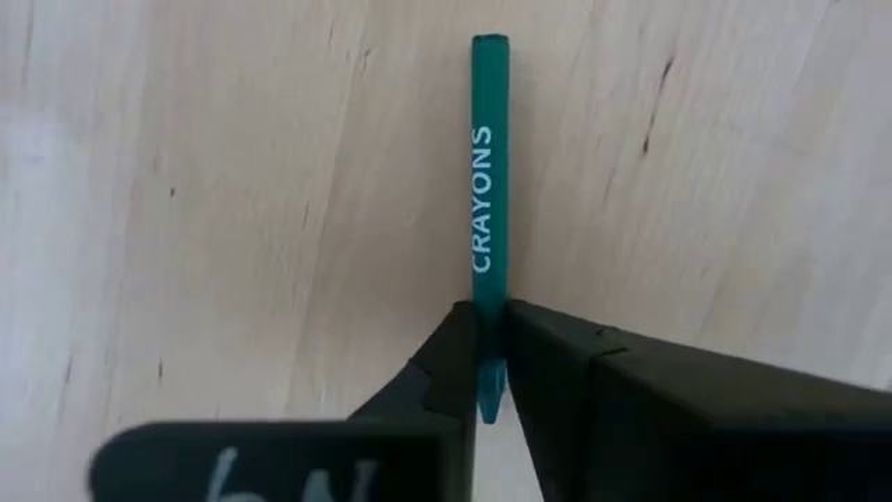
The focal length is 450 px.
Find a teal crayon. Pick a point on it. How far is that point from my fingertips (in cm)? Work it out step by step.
Where the fingertips would meet: pixel (490, 324), depth ≈ 10.9 cm
Teal crayon: pixel (491, 197), depth ≈ 8.7 cm
Ahead = object depth - fingertip depth = 8.7 - 10.9 = -2.2 cm
Right of the fingertips ≈ -0.2 cm
Down from the fingertips ≈ -2.8 cm
Total distance = √(ahead² + right² + down²) = √((-2.2)² + (-0.2)² + (-2.8)²) = 3.6 cm
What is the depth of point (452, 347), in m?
0.078
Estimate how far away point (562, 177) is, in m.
0.096
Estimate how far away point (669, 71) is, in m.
0.090
